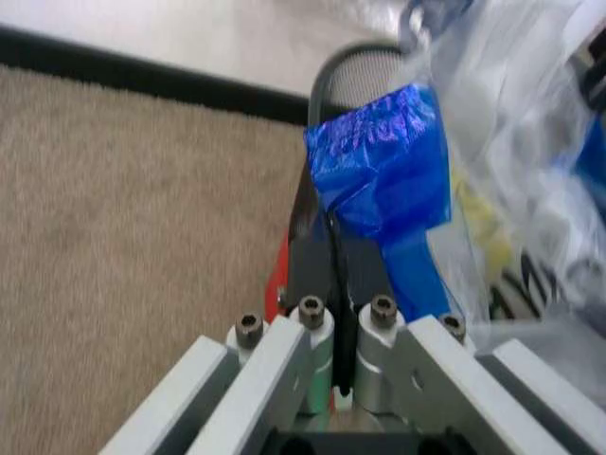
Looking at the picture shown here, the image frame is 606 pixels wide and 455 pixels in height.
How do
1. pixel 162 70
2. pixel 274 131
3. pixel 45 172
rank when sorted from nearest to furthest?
pixel 45 172, pixel 162 70, pixel 274 131

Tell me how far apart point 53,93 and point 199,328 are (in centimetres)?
34.3

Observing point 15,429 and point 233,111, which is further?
point 233,111

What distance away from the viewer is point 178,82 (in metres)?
0.491

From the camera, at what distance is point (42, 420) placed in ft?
0.981

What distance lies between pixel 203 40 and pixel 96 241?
0.847ft

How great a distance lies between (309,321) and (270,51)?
457mm

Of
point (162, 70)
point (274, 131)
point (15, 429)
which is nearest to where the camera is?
point (15, 429)

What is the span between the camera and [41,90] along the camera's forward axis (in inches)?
17.31

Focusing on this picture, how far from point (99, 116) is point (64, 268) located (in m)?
0.189

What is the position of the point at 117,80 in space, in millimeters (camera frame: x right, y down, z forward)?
(-284, -173, 470)

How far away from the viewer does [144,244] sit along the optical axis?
1.324 feet

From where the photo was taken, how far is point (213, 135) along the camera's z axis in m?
0.513

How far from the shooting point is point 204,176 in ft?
1.566

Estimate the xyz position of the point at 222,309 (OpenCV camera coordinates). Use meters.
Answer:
(-0.105, 0.079, 0.404)

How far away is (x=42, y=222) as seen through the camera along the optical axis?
372mm

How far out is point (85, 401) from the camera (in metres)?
0.316

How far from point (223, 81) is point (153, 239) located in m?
0.224

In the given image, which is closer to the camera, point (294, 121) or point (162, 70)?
point (162, 70)

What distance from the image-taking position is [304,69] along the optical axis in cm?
50.8

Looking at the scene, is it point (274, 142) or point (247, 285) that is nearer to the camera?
point (247, 285)

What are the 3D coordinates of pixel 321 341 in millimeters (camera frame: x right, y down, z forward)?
(6, 24, 86)

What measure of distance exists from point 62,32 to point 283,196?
35.5 cm
